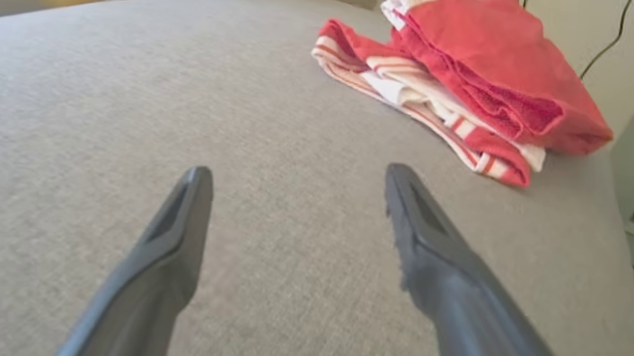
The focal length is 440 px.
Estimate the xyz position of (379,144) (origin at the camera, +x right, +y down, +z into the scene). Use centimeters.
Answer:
(3.5, -1.9, 25.3)

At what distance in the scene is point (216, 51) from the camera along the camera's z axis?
30.4cm

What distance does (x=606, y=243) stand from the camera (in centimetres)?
26.0

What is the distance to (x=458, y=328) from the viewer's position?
72 mm

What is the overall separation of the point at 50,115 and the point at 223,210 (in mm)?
100

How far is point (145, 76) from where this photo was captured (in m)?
0.251

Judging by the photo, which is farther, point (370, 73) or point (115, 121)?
point (370, 73)

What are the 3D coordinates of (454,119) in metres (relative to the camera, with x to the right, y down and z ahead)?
(0.085, -0.036, 0.276)

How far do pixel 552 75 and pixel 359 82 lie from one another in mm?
132

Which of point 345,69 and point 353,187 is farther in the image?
point 345,69

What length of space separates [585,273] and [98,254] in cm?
22.3

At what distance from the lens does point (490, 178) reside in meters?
0.269

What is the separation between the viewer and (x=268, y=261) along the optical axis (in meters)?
0.168

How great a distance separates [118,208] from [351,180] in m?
0.107

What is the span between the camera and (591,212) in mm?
281

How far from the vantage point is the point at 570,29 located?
81.0cm

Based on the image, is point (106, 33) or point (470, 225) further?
point (106, 33)

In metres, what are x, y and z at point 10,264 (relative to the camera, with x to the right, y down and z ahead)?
(-0.097, 0.028, 0.138)

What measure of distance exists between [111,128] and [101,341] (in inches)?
6.37

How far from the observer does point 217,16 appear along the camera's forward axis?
14.91 inches

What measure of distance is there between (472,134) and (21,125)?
0.243 meters

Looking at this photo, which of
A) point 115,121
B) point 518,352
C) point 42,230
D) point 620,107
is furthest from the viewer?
point 620,107

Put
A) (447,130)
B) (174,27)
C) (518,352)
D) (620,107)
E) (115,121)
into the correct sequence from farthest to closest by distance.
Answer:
(620,107) > (174,27) > (447,130) > (115,121) > (518,352)
